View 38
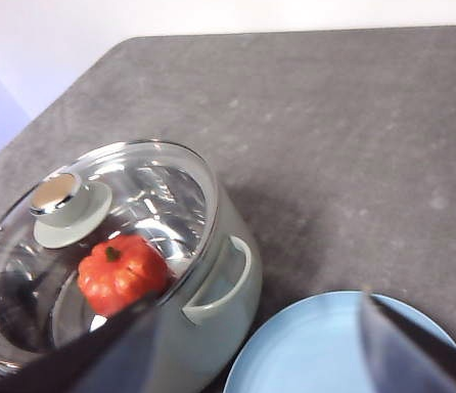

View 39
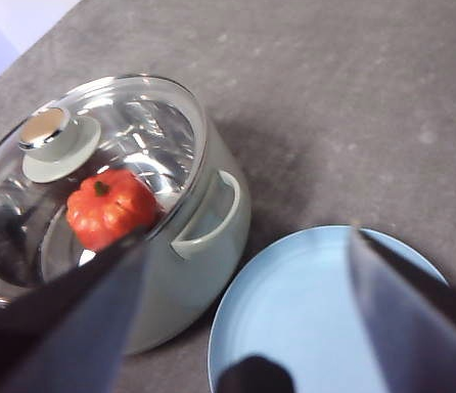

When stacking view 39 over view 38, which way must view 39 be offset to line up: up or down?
Down
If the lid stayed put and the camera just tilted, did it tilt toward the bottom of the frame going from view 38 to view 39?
Yes
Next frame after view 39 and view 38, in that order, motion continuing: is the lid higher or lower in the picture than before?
Lower
